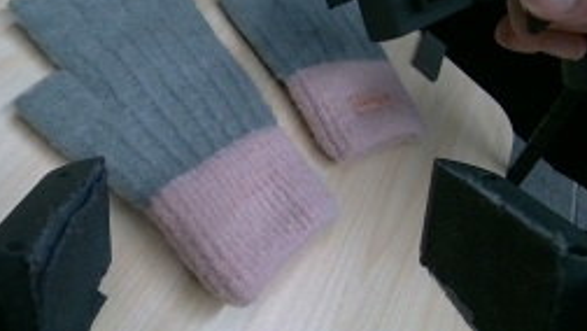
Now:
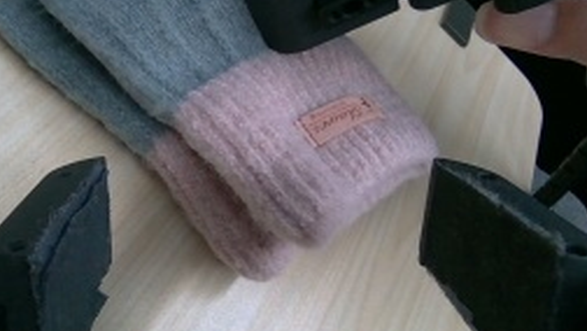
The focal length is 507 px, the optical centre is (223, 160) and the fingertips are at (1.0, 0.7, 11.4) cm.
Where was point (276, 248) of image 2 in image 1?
[250, 280]
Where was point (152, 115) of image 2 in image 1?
[148, 181]
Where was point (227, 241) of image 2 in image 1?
[212, 276]
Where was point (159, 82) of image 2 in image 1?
[150, 165]
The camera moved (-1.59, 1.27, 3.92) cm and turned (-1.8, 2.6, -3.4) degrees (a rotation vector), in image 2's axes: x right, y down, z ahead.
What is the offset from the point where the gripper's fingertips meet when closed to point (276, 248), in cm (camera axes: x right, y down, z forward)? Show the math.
In image 1: (250, 280)
Lens distortion: small
Corrected for the turn = (250, 280) rotated by (1.8, -2.6, 3.4) degrees = (220, 264)
Disparity in x = 220 - 276 = -56 px
Pixels from centre = 220 - 223 = -3 px
Depth = (focal length * move right - pixels from centre * move ahead) / disparity = (507 * (-1.59) - (-3) * 3.92) / (-56) = (-806.13 - (-11.76)) / (-56) = -794.37 / (-56) = 14.2 cm
Right of the camera = (x - centre x) * depth / focal length = (276 - 223) * 14.2 / 507 = 1.5 cm
Down from the camera = (y - centre y) * depth / focal length = (248 - 160) * 14.2 / 507 = 2.5 cm
From the fingertips = (right, down, depth) - fingertips = (1.5, 2.5, 14.2) - (1.0, 0.7, 11.4) = (0.5, 1.8, 2.8) cm
Between the fingers? no
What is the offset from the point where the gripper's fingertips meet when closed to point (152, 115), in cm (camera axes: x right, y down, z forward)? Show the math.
In image 1: (148, 181)
Lens distortion: small
Corrected for the turn = (148, 181) rotated by (1.8, -2.6, 3.4) degrees = (124, 160)
Disparity in y = 160 - 115 = 45 px
Pixels from centre = 160 - 160 = 0 px
Depth = (focal length * move down - pixels from centre * move ahead) / disparity = (507 * 1.27 - 0 * 3.92) / 45 = (643.89 - 0) / 45 = 643.89 / 45 = 14.3 cm
Right of the camera = (x - centre x) * depth / focal length = (152 - 223) * 14.3 / 507 = -2.0 cm
Down from the camera = (y - centre y) * depth / focal length = (115 - 160) * 14.3 / 507 = -1.3 cm
From the fingertips = (right, down, depth) - fingertips = (-2.0, -1.3, 14.3) - (1.0, 0.7, 11.4) = (-3.0, -2.0, 2.9) cm
Between the fingers? no
